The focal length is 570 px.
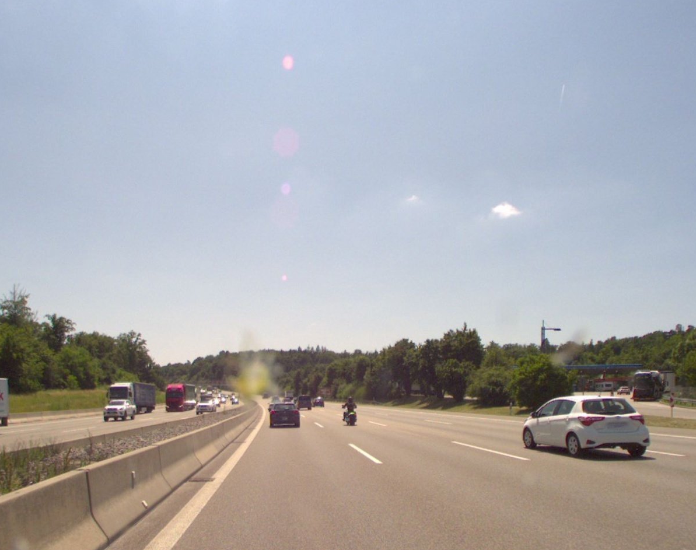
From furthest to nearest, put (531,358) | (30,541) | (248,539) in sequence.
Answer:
1. (531,358)
2. (248,539)
3. (30,541)

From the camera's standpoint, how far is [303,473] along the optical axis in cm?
1117

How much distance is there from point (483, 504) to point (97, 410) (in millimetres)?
72598

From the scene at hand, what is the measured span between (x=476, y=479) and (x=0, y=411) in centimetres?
2792

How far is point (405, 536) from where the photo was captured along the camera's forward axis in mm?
5902

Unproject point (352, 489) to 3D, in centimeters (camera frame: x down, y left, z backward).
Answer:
(356, -7, -916)

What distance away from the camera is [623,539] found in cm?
588

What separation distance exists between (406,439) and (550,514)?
1354cm

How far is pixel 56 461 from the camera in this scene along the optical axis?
7650 mm

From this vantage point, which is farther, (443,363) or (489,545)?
(443,363)

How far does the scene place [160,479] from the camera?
334 inches

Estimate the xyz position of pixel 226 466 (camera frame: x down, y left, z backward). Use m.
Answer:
(4.41, 2.90, -12.60)

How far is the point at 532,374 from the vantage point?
5441 centimetres

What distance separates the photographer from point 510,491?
29.0 feet

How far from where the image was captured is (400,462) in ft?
43.2

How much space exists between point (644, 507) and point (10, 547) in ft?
25.0

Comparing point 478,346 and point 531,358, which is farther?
point 478,346

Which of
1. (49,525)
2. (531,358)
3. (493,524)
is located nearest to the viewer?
(49,525)

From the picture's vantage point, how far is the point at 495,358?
2924 inches

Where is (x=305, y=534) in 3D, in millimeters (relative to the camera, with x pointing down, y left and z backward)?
(2853, 469, -5934)

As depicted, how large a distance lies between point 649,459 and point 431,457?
476 centimetres

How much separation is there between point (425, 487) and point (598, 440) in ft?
19.1

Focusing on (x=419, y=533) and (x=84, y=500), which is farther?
(x=419, y=533)
